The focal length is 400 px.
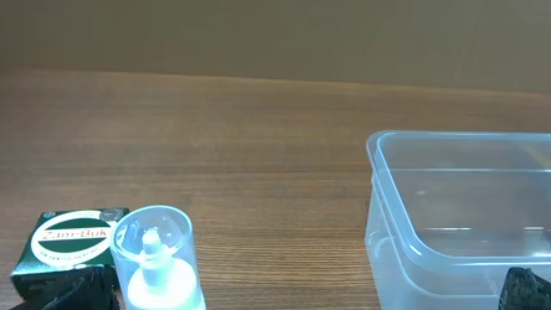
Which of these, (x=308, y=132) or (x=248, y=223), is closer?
(x=248, y=223)

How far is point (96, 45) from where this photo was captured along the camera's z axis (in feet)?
1.951

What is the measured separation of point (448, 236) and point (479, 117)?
0.853ft

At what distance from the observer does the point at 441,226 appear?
0.357 metres

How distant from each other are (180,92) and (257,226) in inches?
11.21

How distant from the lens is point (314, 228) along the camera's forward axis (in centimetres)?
35.1

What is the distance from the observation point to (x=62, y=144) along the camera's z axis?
1.490ft

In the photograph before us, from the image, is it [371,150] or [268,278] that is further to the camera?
[268,278]

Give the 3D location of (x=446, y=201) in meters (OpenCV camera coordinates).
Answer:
(0.150, 0.041, 0.344)

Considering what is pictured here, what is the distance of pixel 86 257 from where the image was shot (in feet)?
0.948

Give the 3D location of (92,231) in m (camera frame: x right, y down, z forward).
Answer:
(-0.133, 0.056, 0.307)

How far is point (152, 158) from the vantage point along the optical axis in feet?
1.427

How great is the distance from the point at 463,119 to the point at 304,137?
22.8cm

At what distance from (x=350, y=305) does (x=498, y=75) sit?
49.0cm

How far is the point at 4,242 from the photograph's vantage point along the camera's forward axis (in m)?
0.335

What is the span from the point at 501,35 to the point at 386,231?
1.527 ft

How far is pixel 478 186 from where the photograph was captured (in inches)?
13.08

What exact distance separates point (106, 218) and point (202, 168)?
124 millimetres

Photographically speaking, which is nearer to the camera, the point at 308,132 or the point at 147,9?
the point at 308,132

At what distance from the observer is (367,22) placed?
0.561 metres

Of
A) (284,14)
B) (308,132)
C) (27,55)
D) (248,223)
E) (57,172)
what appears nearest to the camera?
(248,223)

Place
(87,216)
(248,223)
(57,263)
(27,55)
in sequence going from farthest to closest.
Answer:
(27,55), (248,223), (87,216), (57,263)

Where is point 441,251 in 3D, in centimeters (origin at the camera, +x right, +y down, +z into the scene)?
(14.2, 8.3, 33.6)
